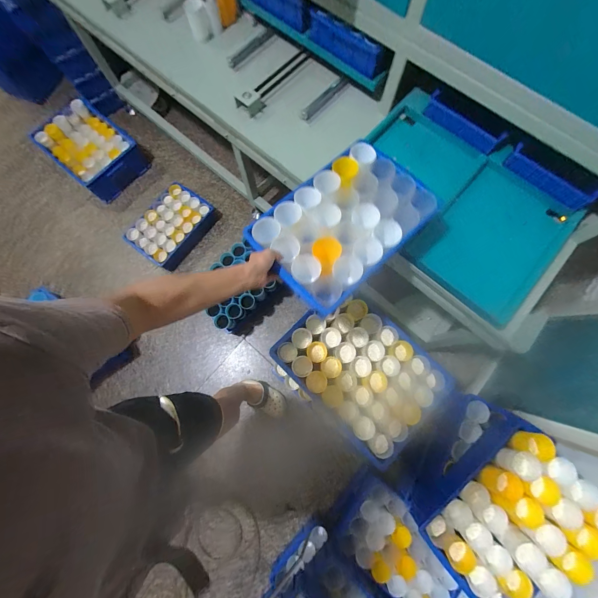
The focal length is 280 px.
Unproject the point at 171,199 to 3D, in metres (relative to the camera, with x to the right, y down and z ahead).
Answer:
(-0.685, -0.531, 1.477)

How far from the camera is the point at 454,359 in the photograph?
127.9cm

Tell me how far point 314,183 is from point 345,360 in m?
0.527

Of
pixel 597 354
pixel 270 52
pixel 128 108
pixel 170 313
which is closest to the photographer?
pixel 170 313

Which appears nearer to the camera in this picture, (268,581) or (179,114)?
(268,581)

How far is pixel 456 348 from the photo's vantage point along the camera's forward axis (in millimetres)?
1286

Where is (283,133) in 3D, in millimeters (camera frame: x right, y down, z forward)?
(-63, -652, 1090)

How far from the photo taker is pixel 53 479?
19.2cm

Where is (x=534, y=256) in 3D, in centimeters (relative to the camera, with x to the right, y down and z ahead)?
(69.5, -12.5, 81.5)

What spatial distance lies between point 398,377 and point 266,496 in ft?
2.835

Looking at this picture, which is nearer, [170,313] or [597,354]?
[170,313]

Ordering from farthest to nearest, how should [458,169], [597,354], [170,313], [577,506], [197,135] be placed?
[197,135], [597,354], [458,169], [577,506], [170,313]

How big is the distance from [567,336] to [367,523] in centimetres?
107.1

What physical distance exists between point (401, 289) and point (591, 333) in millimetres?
709

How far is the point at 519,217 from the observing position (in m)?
0.847

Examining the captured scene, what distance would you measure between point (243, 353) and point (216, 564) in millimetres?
835

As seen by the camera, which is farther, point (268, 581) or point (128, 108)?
point (128, 108)

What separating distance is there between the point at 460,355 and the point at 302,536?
1.002 m

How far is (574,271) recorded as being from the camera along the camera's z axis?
1589mm

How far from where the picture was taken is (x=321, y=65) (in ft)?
3.750

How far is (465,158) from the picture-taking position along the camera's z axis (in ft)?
2.872

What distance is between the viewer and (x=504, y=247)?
0.824 meters

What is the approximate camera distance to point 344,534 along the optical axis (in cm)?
96.9
